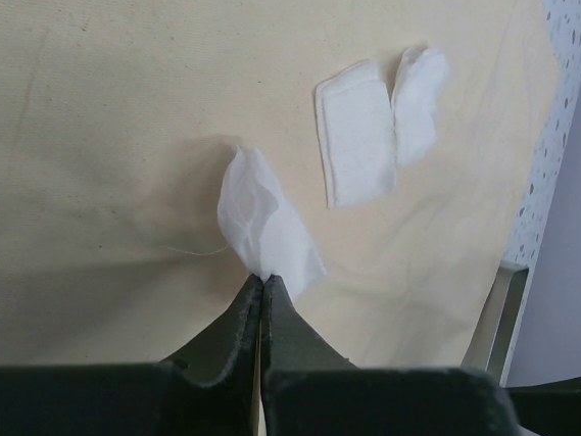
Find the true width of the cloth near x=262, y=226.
The cloth near x=262, y=226: about 2.6 cm.
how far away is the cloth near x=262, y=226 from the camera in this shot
The cloth near x=262, y=226 sits about 13.5 cm away.
